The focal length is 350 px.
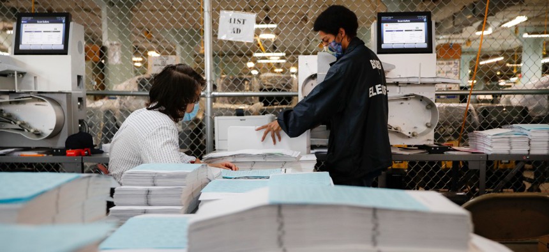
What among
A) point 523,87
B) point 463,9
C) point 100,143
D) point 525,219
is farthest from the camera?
point 463,9

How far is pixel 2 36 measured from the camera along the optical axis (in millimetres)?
7750

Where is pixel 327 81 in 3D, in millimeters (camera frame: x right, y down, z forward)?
(321, -271, 2141)

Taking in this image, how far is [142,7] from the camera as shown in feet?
29.5

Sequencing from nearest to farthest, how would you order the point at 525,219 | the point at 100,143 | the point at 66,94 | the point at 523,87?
the point at 525,219 < the point at 66,94 < the point at 523,87 < the point at 100,143

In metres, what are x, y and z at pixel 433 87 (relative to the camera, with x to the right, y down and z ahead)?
(1.26, -0.30, 2.79)

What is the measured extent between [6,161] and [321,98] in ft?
8.15

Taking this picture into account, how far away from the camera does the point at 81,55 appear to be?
3092 millimetres

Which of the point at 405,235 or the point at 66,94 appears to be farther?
the point at 66,94

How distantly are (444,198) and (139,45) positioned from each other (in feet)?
46.6

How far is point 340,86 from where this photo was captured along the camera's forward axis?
2.13 metres

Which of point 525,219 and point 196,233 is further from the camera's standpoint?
point 525,219

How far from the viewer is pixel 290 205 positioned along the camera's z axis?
61 cm

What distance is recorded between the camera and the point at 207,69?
320 centimetres

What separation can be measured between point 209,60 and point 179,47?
9.21 m

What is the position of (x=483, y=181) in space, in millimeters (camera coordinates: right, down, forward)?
(1604, 429, 2693)

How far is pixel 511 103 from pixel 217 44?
1108 cm

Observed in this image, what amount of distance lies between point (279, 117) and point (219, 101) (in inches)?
119

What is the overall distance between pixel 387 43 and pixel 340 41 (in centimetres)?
79

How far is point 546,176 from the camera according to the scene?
3.82 m

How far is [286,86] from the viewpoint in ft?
13.5

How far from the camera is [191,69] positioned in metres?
2.15

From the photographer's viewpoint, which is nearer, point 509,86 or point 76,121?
point 76,121
